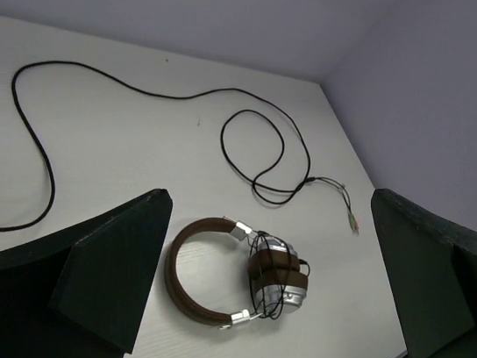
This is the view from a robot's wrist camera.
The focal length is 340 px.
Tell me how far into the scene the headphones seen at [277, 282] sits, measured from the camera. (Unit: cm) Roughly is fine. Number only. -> 47
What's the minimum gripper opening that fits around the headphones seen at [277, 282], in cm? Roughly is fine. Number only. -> 20
